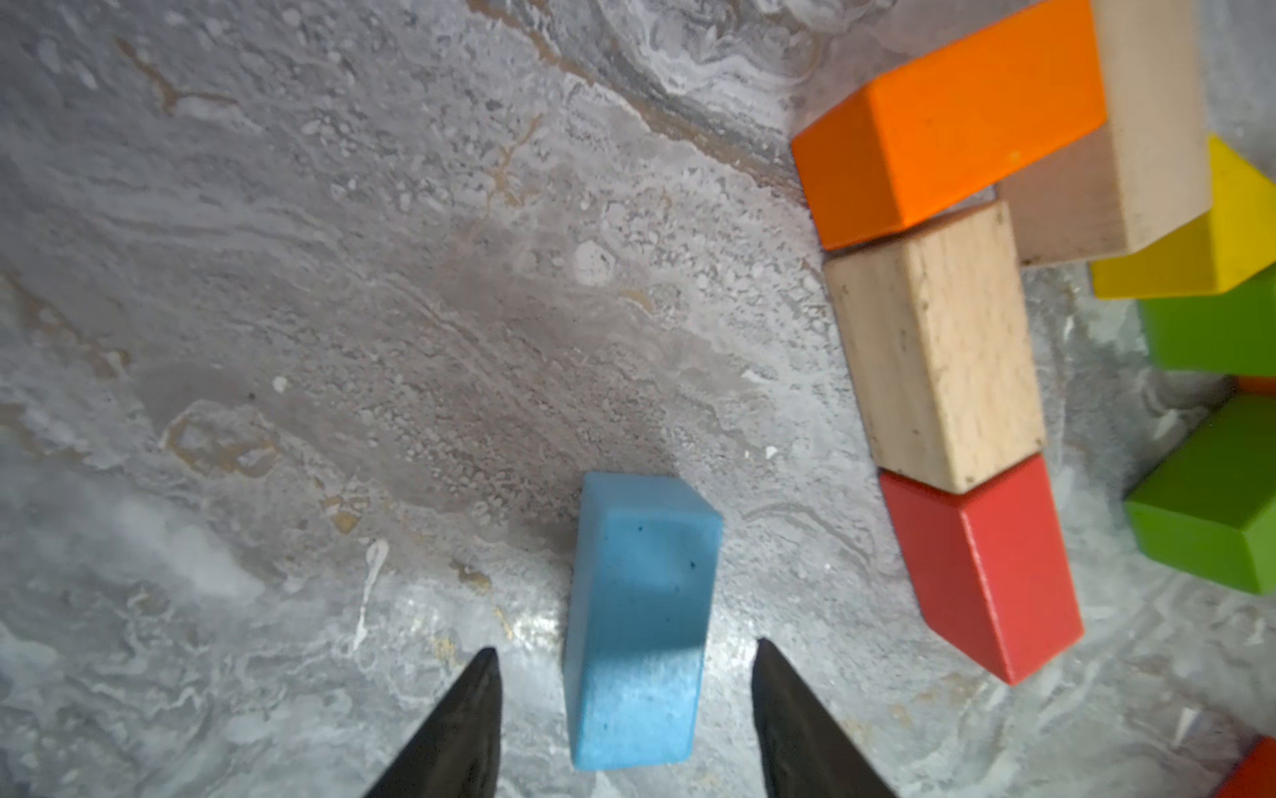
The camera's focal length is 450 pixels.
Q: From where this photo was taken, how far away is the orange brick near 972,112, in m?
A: 0.095 m
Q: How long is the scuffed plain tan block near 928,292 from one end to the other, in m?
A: 0.061 m
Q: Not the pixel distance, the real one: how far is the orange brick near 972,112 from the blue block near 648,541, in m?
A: 0.110 m
